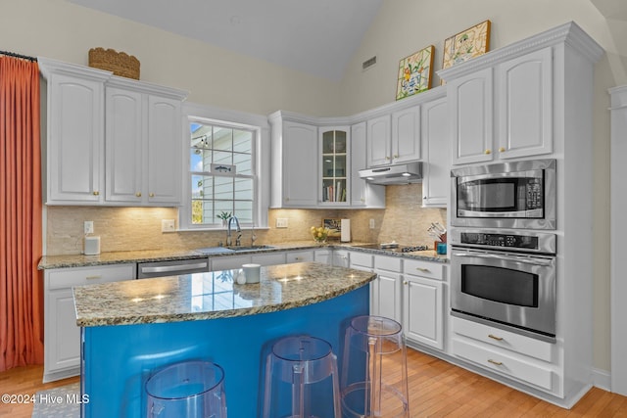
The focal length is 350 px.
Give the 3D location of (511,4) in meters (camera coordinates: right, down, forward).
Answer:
(1.85, -1.91, 3.27)

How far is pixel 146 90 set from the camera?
3.38 meters

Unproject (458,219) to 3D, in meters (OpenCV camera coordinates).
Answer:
(1.24, 0.09, 2.99)

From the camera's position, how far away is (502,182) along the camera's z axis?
2.69 m

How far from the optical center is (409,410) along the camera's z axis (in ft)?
7.11

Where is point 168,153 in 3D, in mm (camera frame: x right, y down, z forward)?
(-1471, -565, 3545)

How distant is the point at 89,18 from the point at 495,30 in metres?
3.96

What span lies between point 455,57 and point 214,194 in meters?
3.09

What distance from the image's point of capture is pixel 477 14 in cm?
355

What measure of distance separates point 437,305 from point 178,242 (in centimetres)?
278

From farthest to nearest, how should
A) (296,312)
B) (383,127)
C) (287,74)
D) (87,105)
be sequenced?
(287,74) → (383,127) → (87,105) → (296,312)

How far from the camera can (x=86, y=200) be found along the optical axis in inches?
121

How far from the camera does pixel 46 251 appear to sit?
10.5 feet

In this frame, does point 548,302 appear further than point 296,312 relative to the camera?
Yes

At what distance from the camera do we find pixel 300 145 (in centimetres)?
449

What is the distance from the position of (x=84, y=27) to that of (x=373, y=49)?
337cm

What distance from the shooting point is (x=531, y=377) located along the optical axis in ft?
8.26

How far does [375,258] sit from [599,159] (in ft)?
6.83

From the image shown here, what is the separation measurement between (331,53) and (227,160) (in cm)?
214

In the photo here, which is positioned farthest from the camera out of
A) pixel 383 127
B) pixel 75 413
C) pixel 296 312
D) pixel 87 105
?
pixel 383 127

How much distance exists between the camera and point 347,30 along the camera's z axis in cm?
476

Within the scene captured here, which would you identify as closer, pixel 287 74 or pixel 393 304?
pixel 393 304
